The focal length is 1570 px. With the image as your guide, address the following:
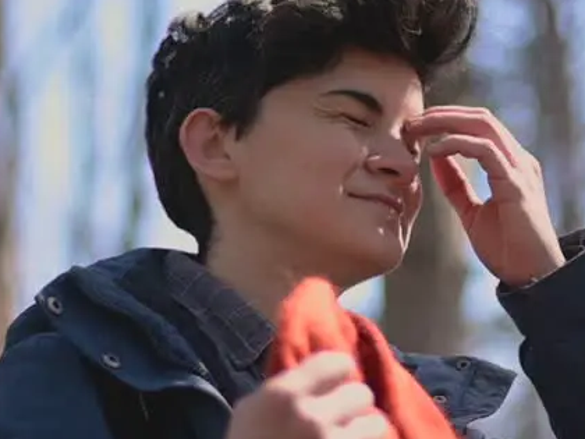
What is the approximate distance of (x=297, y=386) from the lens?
121cm

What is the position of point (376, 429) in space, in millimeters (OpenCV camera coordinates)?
(67, 167, 1238)

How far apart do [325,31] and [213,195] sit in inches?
9.2

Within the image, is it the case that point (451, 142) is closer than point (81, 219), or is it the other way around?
point (451, 142)

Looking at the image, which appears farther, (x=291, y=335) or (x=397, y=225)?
(x=397, y=225)

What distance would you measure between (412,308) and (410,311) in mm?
14

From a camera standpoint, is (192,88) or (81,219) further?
(81,219)

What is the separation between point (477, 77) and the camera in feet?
20.8

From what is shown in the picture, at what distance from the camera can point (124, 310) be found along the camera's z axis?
1.54 m

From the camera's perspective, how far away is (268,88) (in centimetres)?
176

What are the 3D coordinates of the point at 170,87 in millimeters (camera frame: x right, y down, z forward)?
(-146, -159, 1896)

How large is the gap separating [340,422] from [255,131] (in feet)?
1.98

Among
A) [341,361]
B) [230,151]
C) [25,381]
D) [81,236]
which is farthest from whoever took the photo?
[81,236]

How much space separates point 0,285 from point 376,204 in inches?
320

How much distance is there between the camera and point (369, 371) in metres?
1.47

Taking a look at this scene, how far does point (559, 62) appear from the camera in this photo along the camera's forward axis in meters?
14.5

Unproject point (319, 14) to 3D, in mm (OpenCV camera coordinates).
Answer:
(31, -228, 1749)

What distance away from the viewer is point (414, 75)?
1815 mm

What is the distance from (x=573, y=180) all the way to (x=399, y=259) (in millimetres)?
13257

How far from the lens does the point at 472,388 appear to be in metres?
1.82

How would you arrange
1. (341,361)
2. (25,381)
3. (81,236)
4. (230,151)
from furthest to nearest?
1. (81,236)
2. (230,151)
3. (25,381)
4. (341,361)

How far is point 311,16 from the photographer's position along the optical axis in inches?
68.8

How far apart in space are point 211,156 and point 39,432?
1.55 feet
